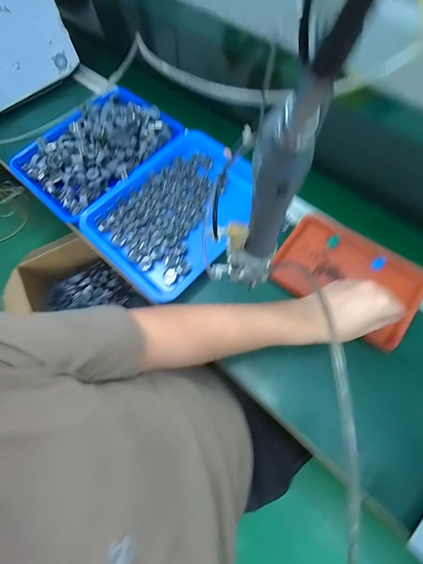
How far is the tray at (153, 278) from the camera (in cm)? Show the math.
Endpoints: (244, 158), (125, 277)
Real span ≈ 33.9 cm
Apparent span = √((244 - 125)² + (277 - 158)²) = 168 px
Focal length ≈ 270 px
Distance = focal length · real span / apparent span = 270 · 33.9 / 168 = 54.5 cm
